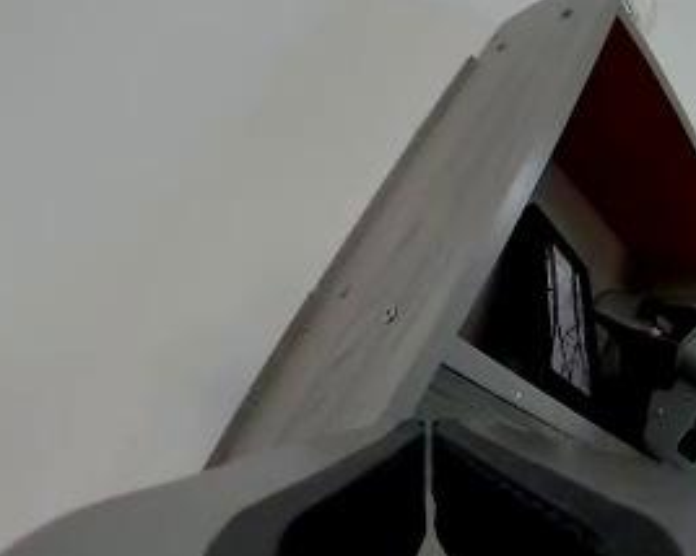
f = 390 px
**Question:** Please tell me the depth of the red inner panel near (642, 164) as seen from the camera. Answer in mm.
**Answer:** approximately 248 mm

